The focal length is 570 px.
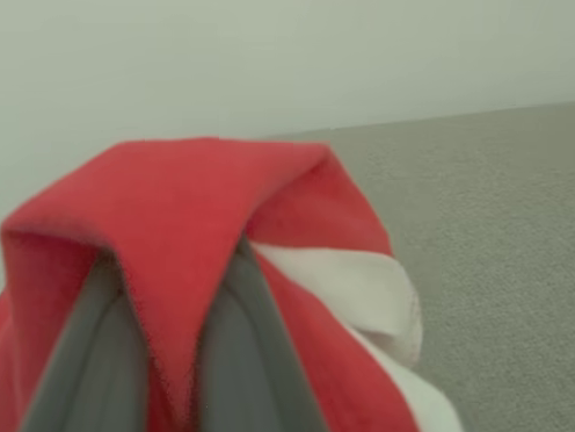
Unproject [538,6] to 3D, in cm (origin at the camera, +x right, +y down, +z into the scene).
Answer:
(26.1, -22.2, 65.9)

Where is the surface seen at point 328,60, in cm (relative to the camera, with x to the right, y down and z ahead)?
(4.5, -16.7, 63.7)

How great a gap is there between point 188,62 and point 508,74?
358 mm

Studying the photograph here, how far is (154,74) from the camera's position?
0.59 metres

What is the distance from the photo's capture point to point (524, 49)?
0.69 metres

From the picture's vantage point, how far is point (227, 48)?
600 millimetres

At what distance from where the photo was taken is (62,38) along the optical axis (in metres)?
0.55

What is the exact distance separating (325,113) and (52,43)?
31.1cm

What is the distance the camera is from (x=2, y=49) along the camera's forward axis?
1.755 feet

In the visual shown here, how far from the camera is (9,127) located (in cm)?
58.3

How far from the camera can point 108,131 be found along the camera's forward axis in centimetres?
61.5

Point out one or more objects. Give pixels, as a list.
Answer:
- red cloth (167, 199)

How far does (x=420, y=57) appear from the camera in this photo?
26.01 inches

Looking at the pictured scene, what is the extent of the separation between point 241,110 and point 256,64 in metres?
0.06
